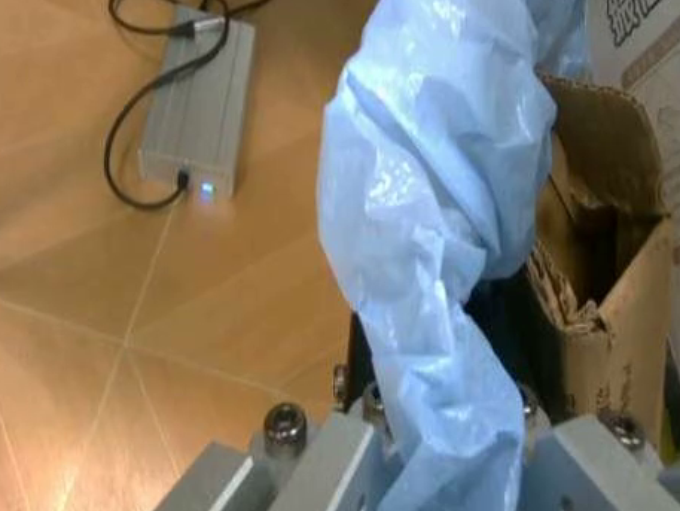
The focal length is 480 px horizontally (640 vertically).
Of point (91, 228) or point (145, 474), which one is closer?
point (145, 474)

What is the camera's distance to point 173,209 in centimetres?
73.8

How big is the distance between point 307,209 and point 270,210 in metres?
0.059

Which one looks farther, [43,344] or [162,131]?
[162,131]

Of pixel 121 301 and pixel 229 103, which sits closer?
pixel 121 301

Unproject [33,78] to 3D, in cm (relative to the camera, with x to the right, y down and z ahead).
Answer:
(-46.2, -20.0, 77.7)

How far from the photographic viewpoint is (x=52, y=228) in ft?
2.254

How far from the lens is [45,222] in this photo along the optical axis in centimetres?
68.8

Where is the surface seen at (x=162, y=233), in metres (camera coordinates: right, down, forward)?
(-0.252, -0.024, 0.718)

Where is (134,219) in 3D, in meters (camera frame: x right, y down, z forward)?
(-0.291, -0.038, 0.718)

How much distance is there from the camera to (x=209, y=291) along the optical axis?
697 millimetres

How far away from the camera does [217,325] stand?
67.9 cm

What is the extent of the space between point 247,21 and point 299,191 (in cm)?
29.8

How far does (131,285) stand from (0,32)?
396 mm

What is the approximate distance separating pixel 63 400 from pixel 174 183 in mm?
270

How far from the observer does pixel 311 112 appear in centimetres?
87.0

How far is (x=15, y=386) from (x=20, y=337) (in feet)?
0.157

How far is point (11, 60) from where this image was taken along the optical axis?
2.567 feet

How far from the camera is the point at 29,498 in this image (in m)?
0.558

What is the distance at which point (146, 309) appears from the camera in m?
0.669

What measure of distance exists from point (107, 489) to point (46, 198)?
320 millimetres
